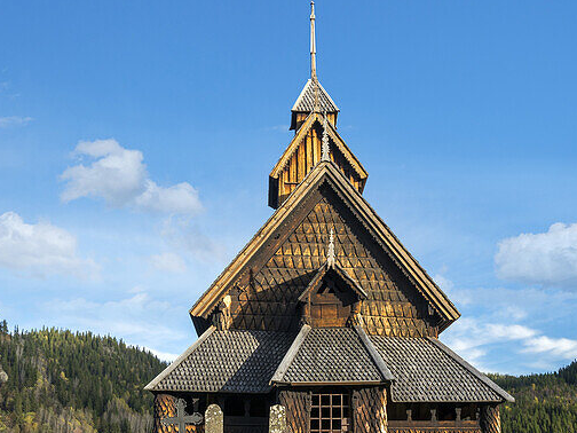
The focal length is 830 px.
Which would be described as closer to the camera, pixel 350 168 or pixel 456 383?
pixel 456 383

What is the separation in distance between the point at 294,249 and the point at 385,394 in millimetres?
9367

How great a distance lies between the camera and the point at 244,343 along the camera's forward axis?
119ft

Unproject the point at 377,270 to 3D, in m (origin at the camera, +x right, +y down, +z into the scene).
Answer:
(4.06, 2.50, 37.71)

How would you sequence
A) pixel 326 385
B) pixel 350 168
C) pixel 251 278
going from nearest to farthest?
pixel 326 385 → pixel 251 278 → pixel 350 168

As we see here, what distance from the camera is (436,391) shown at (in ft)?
107

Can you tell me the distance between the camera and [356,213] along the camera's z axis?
38600 mm

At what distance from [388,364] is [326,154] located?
13620mm

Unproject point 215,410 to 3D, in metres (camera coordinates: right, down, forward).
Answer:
(-2.62, 7.01, 29.60)

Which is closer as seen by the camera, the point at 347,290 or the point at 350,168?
the point at 347,290

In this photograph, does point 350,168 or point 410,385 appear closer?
point 410,385

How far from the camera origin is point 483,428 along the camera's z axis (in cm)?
3295

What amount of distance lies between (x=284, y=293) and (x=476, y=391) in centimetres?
972

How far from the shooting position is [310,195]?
128 feet

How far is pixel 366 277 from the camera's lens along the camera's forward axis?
37543 millimetres

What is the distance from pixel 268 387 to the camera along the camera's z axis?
32.5 meters

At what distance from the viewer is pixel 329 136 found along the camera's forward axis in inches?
1872

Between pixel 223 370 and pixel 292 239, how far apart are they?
7.36m

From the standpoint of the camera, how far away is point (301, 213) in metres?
38.8

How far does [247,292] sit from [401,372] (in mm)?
8044

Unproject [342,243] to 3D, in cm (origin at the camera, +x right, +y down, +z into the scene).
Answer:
(252, 127, 3827)

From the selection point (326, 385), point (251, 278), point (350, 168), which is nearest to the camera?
point (326, 385)

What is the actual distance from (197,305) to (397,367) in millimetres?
9525
